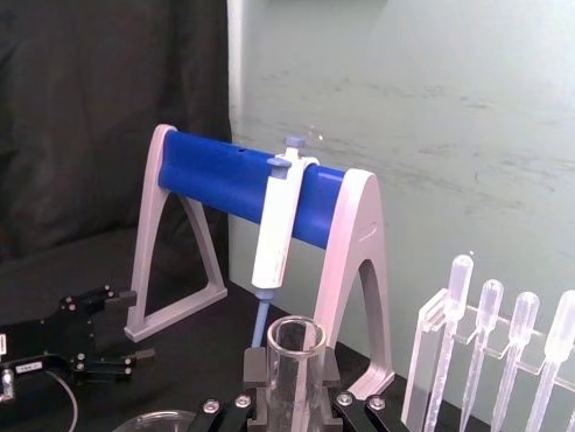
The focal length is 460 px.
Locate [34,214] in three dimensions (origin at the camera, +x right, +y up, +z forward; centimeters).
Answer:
(-45.1, 0.3, 78.6)

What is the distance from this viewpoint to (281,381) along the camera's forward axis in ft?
0.45

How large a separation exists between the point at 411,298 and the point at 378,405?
77.8 cm

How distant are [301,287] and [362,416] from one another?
3.097 feet

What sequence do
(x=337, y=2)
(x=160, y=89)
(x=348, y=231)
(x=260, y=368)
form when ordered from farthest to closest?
(x=160, y=89) > (x=337, y=2) > (x=348, y=231) > (x=260, y=368)

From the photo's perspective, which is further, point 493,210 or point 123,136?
point 123,136

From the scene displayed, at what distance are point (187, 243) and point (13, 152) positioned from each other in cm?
43.1

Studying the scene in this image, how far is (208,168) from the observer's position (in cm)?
50.0

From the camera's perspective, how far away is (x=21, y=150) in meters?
0.74

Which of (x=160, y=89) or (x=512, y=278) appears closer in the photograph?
(x=512, y=278)

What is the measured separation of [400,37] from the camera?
752mm

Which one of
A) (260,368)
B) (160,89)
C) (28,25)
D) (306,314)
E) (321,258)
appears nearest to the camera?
(260,368)

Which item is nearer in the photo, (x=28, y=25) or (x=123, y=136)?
(x=28, y=25)

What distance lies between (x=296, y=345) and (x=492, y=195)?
663 millimetres

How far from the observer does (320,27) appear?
84.3 centimetres

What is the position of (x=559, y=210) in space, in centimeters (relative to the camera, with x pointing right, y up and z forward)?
(38.3, 0.7, 67.3)

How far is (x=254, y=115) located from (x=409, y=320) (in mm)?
537

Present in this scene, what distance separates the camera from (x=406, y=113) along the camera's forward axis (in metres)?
0.78

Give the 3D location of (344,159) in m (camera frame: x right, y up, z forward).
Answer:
(0.109, 0.109, 0.893)

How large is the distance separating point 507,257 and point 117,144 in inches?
27.75

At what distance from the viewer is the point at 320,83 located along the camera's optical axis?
87.9 cm

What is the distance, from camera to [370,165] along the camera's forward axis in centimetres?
85.9

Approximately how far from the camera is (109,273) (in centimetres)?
76.0
